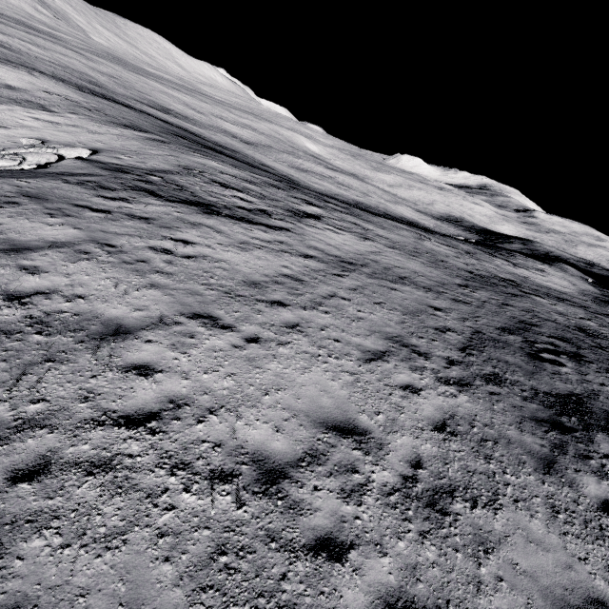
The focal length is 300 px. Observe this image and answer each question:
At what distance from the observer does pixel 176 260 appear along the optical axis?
9055 millimetres

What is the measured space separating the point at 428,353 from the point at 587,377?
6.42 m

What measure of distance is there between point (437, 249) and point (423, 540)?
22642mm

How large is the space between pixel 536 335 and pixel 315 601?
44.9 ft

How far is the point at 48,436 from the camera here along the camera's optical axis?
4168 millimetres

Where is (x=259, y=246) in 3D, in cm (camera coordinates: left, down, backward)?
(176, -224, -1183)

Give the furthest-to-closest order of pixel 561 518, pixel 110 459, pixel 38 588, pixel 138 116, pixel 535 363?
1. pixel 138 116
2. pixel 535 363
3. pixel 561 518
4. pixel 110 459
5. pixel 38 588

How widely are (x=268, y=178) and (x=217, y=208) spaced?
1209 centimetres

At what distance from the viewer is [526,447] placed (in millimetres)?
6652

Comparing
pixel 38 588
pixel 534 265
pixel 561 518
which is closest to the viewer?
pixel 38 588

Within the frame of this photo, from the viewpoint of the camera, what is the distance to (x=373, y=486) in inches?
196

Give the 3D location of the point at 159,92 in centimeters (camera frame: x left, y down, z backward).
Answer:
(3652, -5328, -7662)

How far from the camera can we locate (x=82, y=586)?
3125 millimetres

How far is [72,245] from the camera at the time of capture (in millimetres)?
8164

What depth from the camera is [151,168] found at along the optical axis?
16.9m

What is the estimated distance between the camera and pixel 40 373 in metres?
4.87

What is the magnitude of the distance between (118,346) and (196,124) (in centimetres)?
6977

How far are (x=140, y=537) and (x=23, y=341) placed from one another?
4091mm

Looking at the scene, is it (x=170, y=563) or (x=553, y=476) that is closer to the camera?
(x=170, y=563)

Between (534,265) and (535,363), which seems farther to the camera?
(534,265)

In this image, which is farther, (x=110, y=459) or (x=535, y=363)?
(x=535, y=363)

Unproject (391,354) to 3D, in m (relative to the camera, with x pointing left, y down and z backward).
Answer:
(-2.37, 1.36, -8.30)

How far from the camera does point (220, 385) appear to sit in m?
5.70
